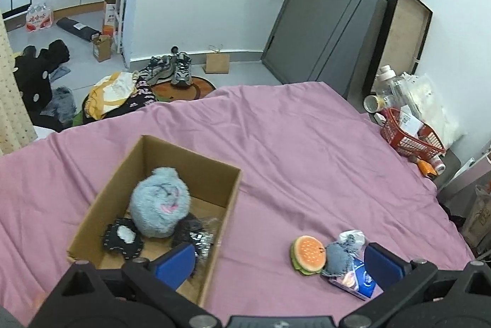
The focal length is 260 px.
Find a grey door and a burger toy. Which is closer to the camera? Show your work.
Grey door: at (319, 13), depth ≈ 119.4 cm
Burger toy: at (309, 254), depth ≈ 35.5 cm
Depths: 35.5 < 119.4
Closer to the camera: burger toy
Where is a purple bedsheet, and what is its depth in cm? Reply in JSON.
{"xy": [319, 144], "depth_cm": 55.4}
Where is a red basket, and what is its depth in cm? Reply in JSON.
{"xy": [411, 133], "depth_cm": 68.3}
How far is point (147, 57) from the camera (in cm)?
113.4
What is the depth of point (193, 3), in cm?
103.8
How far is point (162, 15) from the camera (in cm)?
99.7
